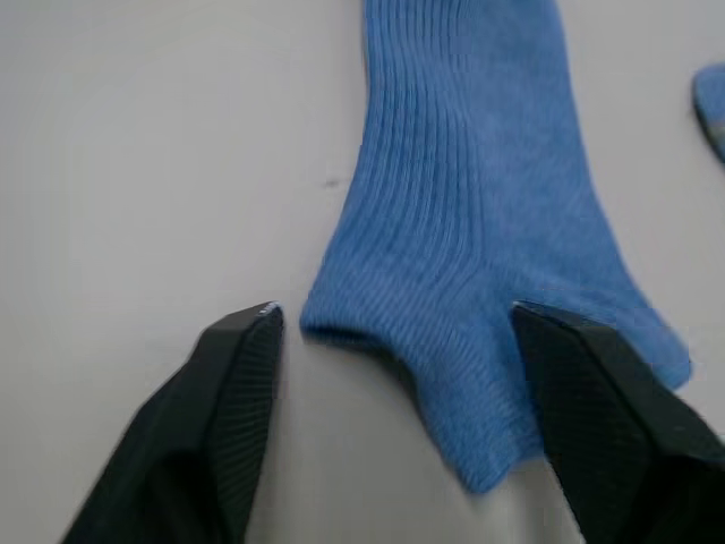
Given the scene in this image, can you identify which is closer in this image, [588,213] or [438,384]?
[438,384]

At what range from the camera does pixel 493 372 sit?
98mm

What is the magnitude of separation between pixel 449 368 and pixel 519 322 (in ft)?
0.060

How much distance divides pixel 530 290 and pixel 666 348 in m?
0.039

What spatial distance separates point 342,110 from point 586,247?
0.080 m

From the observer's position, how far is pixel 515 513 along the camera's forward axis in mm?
97

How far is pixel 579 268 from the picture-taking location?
4.77 inches

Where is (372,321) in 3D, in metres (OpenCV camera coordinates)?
(0.002, 0.011, 0.096)

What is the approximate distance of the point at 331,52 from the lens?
0.439ft

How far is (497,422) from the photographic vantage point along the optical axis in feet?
0.310

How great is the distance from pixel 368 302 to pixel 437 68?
0.077 metres

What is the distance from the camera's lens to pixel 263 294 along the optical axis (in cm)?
9.9

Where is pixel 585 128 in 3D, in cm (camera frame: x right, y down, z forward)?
(8.1, -5.2, 16.2)

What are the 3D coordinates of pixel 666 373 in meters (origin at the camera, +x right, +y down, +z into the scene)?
(0.074, 0.026, 0.108)

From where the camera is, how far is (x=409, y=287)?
0.333 feet

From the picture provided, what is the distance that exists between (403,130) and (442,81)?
0.023 metres

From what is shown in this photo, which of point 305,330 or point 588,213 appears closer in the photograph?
point 305,330

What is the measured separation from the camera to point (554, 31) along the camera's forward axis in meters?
0.156

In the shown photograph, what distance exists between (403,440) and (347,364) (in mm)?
20

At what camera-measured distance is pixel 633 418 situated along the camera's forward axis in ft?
0.198
